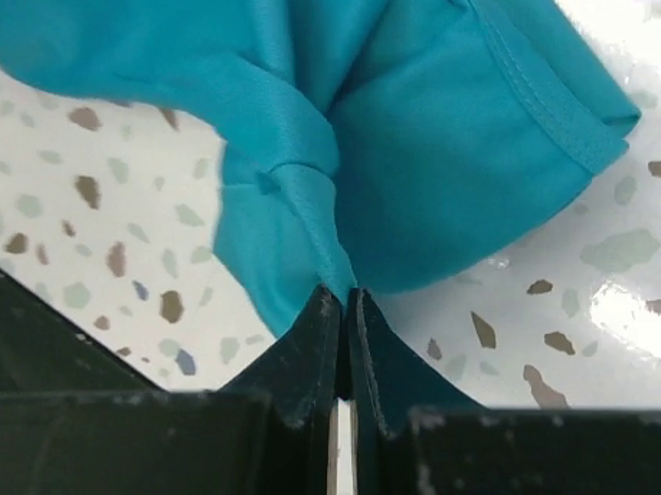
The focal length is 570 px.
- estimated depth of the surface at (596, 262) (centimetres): 22
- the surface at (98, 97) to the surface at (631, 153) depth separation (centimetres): 8
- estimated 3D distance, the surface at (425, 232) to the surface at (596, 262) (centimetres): 7
